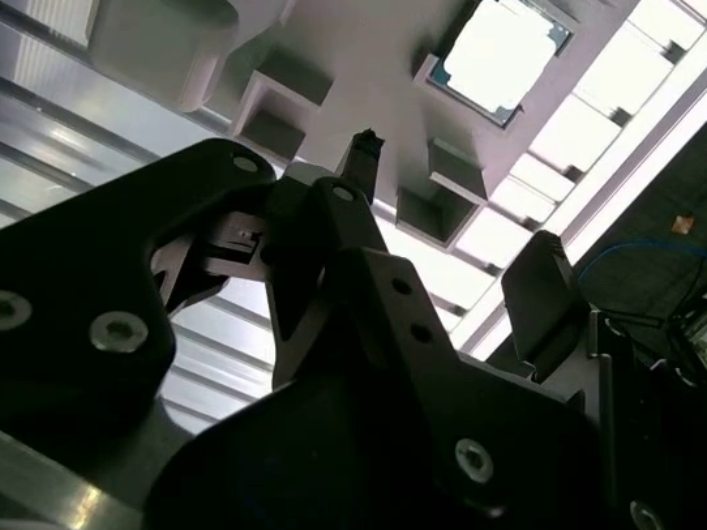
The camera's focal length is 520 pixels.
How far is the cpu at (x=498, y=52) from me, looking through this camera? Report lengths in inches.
9.6 inches
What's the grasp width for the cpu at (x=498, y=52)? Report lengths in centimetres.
4.3 centimetres
